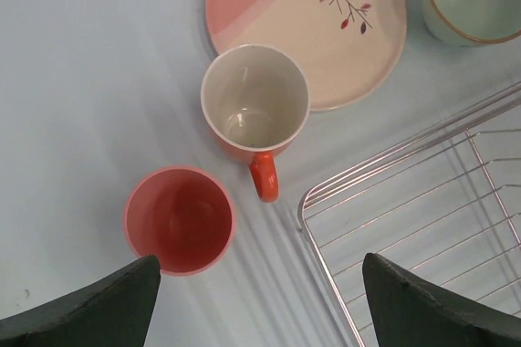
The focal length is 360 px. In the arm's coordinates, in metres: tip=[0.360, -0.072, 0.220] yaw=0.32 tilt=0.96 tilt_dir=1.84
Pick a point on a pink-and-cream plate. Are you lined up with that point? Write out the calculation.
Pink-and-cream plate: pixel (345, 43)
Going straight down, the gripper lands at: (246, 256)
Error right in the image ≈ 0.103 m
Error up in the image ≈ 0.223 m
Image right, in the arm's axes = (cos(yaw), sin(yaw)) = (cos(0.32), sin(0.32)) = (0.949, 0.315)
Image up, in the arm's axes = (-sin(yaw), cos(yaw)) = (-0.315, 0.949)
Move = error right · image right + error up · image up = 0.103 · (0.949, 0.315) + 0.223 · (-0.315, 0.949) = (0.028, 0.244) m
Target = tip + move = (0.360, -0.072) + (0.028, 0.244) = (0.388, 0.172) m
Distance to move = √(0.028² + 0.244²) = 0.246 m
Lined up (within 0.02 m)? 0.246 ≥ 0.02, so no
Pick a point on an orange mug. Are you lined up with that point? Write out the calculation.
Orange mug: pixel (254, 91)
Going straight down, the gripper lands at: (246, 256)
Error right in the image ≈ 0.006 m
Error up in the image ≈ 0.152 m
Image right, in the arm's axes = (cos(yaw), sin(yaw)) = (cos(0.32), sin(0.32)) = (0.949, 0.315)
Image up, in the arm's axes = (-sin(yaw), cos(yaw)) = (-0.315, 0.949)
Move = error right · image right + error up · image up = 0.006 · (0.949, 0.315) + 0.152 · (-0.315, 0.949) = (-0.042, 0.146) m
Target = tip + move = (0.360, -0.072) + (-0.042, 0.146) = (0.318, 0.074) m
Distance to move = √((-0.042)² + 0.146²) = 0.152 m
Lined up (within 0.02 m)? 0.152 ≥ 0.02, so no
